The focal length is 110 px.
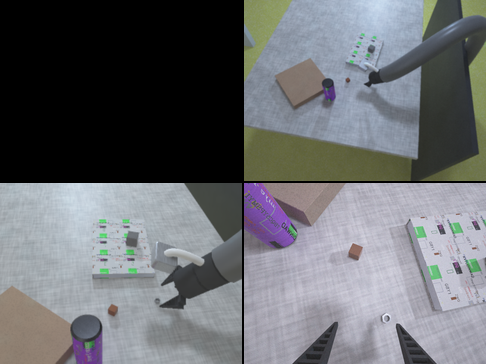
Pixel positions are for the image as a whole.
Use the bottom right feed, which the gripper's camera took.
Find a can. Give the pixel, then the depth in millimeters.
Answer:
(266, 217), 132 millimeters

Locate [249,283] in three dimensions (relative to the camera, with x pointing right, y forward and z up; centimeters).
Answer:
(-17.1, 16.7, -1.5)

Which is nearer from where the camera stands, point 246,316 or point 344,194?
point 246,316

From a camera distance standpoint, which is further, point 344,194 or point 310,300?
point 344,194

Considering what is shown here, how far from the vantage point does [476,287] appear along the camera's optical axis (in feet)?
0.582

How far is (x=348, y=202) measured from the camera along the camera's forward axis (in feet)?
0.735

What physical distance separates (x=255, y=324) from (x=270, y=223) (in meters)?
0.137

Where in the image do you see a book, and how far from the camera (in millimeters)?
[452,257], 188 millimeters

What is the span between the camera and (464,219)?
0.214 meters

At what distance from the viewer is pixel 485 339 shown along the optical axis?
17.5 cm

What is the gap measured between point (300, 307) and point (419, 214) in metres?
0.278

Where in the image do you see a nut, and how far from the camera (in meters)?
[389,318], 0.166 meters

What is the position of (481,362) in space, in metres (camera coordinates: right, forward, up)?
(0.172, 0.165, -0.132)

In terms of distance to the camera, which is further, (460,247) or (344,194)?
(344,194)

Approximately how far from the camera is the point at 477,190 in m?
0.267

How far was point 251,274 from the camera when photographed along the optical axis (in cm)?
17.0

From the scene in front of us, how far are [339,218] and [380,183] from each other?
0.130m

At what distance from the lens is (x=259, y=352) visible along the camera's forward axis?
0.145 meters

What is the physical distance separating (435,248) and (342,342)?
0.208 m

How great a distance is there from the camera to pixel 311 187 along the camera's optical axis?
0.604 feet

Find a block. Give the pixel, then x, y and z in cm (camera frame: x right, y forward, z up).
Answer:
(355,251), at (-1.5, 17.7, 3.4)
